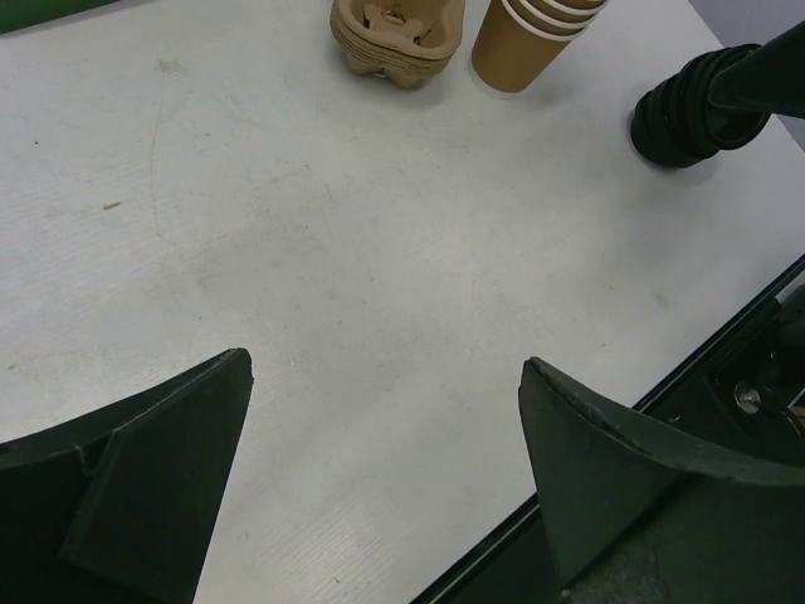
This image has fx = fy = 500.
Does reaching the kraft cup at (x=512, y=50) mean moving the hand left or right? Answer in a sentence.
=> In the photo, the kraft cup at (x=512, y=50) is found to the right of the gripper.
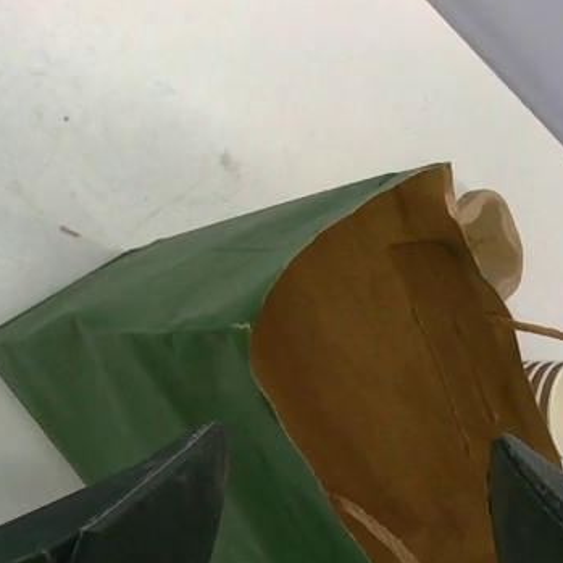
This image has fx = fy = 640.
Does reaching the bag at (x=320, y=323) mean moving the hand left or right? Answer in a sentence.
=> In the photo, the bag at (x=320, y=323) is found to the left of the gripper.
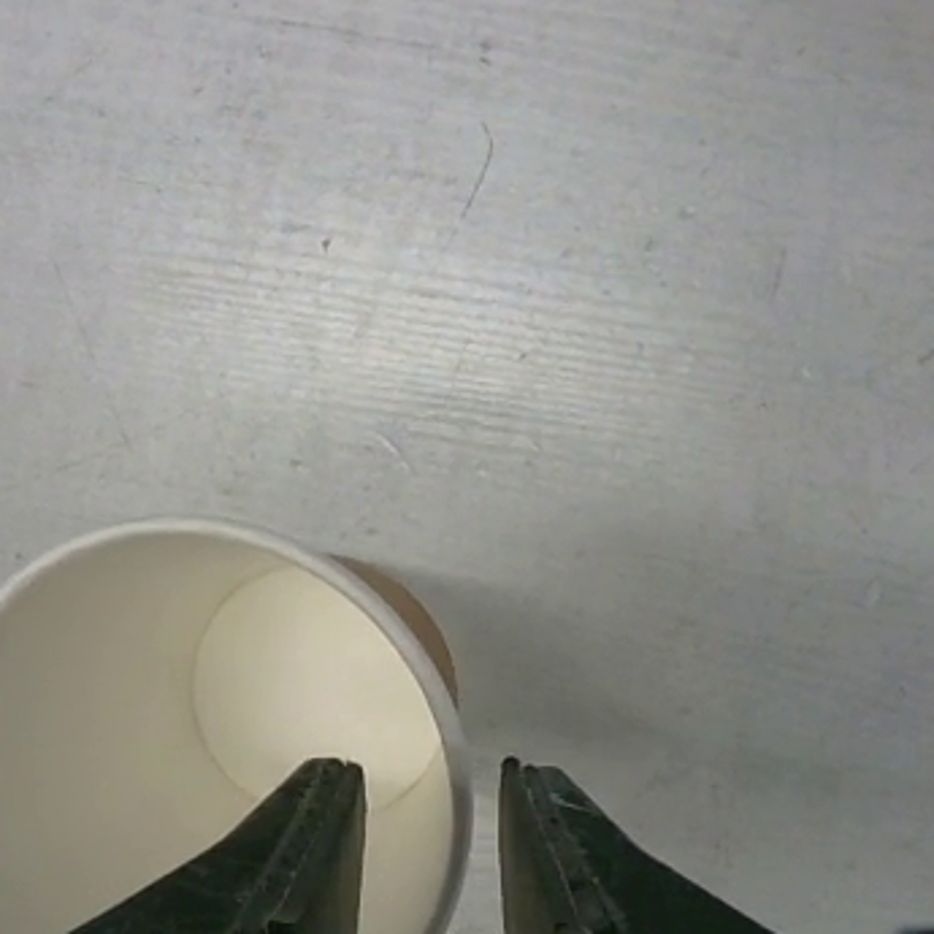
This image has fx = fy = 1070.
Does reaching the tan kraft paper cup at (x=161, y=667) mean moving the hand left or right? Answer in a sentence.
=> In the photo, the tan kraft paper cup at (x=161, y=667) is found to the left of the gripper.
